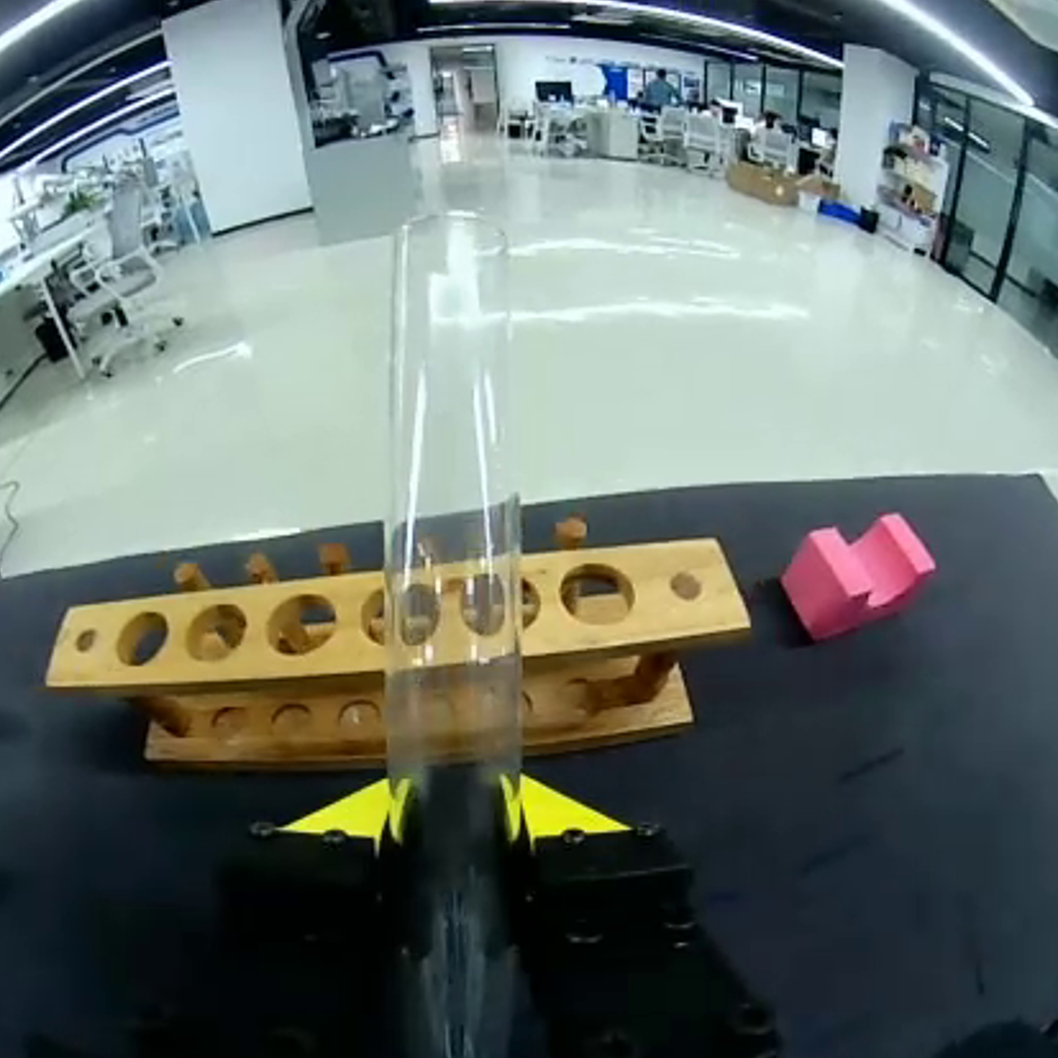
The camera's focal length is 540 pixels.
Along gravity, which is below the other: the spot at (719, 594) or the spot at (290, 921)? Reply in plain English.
Of the spot at (719, 594) and the spot at (290, 921), the spot at (719, 594) is lower.
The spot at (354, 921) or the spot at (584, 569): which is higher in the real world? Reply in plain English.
The one that's higher is the spot at (354, 921).
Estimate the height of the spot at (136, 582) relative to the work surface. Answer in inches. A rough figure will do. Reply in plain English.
Measured up from the work surface, the spot at (136, 582) is at 0in.
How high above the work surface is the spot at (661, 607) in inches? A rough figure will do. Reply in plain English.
The spot at (661, 607) is 3in above the work surface.
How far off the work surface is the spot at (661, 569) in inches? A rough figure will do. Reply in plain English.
Relative to the work surface, the height of the spot at (661, 569) is 3in.
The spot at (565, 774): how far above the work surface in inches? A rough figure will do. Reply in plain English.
Measured up from the work surface, the spot at (565, 774) is at 0in.
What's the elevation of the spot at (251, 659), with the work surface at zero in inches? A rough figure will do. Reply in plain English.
Relative to the work surface, the height of the spot at (251, 659) is 3in.
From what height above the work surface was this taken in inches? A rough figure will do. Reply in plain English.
The lens's height over the work surface is 8in.
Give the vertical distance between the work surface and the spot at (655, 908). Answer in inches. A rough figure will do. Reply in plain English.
The spot at (655, 908) is 5in above the work surface.
